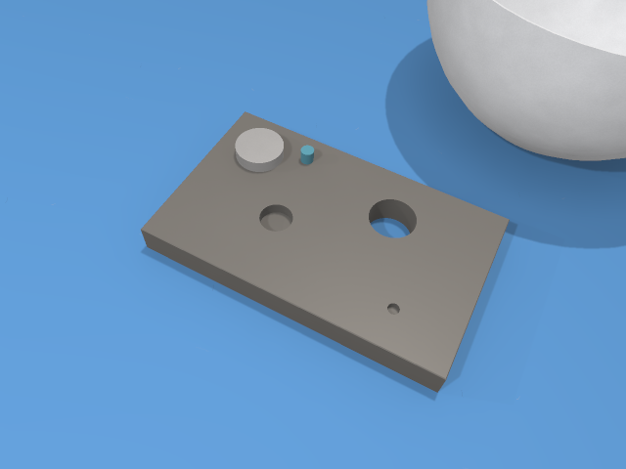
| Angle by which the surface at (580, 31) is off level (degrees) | 46 |
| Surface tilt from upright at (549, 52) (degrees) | 1 |
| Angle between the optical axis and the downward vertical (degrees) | 35 |
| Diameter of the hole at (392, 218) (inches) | 1 |
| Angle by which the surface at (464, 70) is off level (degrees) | 73 |
